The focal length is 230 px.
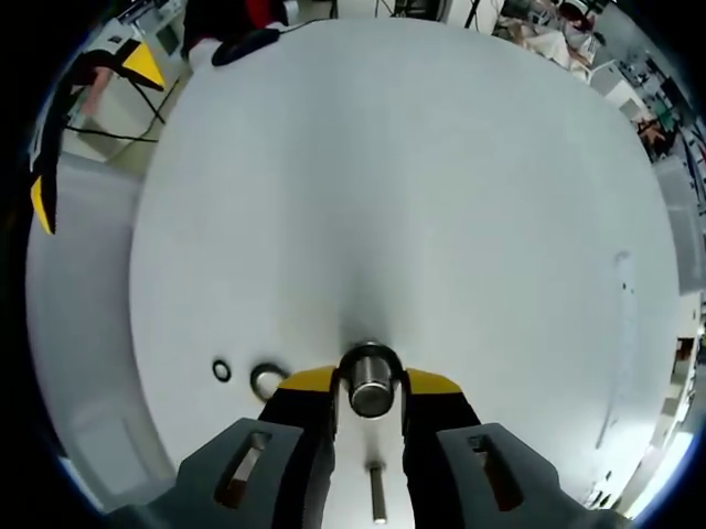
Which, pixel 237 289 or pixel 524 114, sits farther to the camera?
pixel 524 114

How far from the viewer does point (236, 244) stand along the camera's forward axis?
6.27 inches

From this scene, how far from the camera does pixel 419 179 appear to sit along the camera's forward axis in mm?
165

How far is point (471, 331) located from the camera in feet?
0.490

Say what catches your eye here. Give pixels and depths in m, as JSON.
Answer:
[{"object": "large bolt", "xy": [372, 392], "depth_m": 0.086}]

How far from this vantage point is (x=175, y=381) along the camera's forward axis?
14.3 cm

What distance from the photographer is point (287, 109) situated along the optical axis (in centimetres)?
17.8

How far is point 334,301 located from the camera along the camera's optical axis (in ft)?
0.503

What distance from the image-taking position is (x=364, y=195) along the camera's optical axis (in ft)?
0.536

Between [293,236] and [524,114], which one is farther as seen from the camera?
[524,114]

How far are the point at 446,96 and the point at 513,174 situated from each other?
0.346 feet

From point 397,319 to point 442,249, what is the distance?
0.058 metres

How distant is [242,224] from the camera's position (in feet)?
0.530

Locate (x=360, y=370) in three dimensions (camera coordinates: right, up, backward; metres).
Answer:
(-0.001, -0.049, -0.105)

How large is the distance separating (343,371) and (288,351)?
51 mm

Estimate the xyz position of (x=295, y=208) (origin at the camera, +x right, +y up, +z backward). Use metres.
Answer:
(-0.048, 0.044, -0.162)

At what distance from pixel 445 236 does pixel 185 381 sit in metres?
0.245

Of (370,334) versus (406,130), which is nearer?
(370,334)
